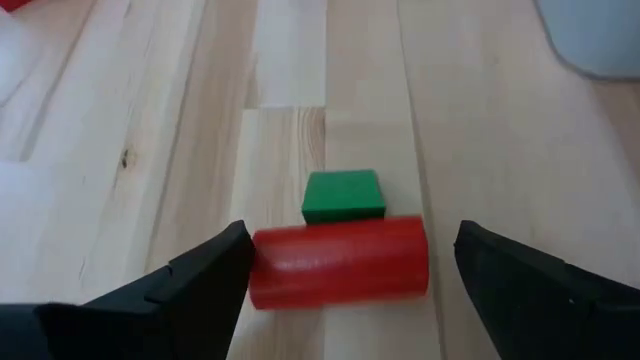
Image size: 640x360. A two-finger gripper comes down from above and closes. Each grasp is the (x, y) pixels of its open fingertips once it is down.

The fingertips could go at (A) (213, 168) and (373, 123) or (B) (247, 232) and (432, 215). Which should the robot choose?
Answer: B

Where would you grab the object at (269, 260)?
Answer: [[245, 239], [437, 229]]

